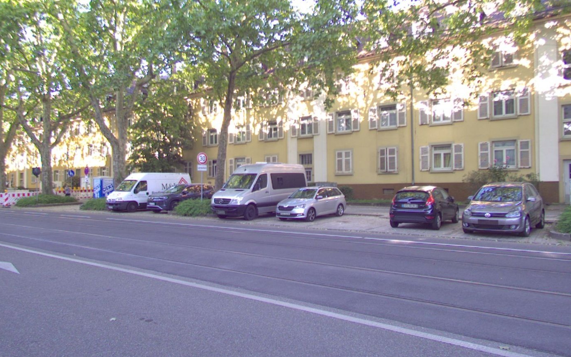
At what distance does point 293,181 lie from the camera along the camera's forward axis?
834 inches

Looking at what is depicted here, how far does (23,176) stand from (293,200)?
59450 millimetres

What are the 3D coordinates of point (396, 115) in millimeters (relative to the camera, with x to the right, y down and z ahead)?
(7490, -4157, 28408)

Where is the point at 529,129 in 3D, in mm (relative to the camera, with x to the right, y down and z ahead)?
(13693, -2683, 23920)

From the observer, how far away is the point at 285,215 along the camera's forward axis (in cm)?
1770

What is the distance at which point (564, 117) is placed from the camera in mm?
23018

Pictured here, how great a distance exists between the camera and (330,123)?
31.1 meters

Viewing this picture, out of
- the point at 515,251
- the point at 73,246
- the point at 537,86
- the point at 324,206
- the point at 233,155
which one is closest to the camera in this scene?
the point at 515,251

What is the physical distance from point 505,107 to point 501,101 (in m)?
0.44

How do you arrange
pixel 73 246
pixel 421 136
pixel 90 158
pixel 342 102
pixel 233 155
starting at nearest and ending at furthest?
pixel 73 246
pixel 421 136
pixel 342 102
pixel 233 155
pixel 90 158

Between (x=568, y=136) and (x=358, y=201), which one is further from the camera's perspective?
(x=358, y=201)

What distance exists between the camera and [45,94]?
109ft

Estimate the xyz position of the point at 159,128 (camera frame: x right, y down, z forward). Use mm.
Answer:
(-11428, -4420, 36469)

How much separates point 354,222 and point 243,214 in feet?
15.7

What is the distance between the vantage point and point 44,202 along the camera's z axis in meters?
32.1

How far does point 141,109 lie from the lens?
39.3 metres

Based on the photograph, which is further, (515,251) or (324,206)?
(324,206)

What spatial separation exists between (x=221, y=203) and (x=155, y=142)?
21.1 m

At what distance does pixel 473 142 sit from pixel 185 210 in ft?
57.5

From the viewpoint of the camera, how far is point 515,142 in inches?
963

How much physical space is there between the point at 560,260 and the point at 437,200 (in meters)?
6.48

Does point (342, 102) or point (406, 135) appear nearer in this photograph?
point (406, 135)

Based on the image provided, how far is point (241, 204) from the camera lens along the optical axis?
17.9 m
